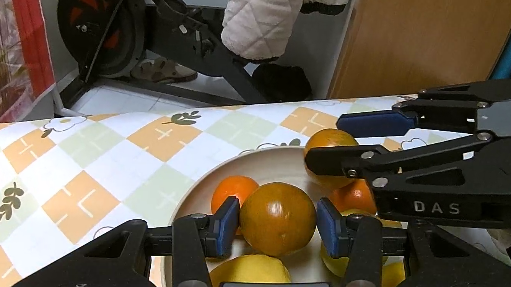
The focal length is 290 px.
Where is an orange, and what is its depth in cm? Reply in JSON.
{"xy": [277, 214], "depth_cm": 13.6}
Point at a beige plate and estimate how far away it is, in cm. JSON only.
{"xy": [282, 164], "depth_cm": 23.5}
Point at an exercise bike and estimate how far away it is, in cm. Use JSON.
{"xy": [107, 24], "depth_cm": 83.1}
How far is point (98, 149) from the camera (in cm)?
23.7
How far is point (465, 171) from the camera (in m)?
0.101
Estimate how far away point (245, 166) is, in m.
0.223
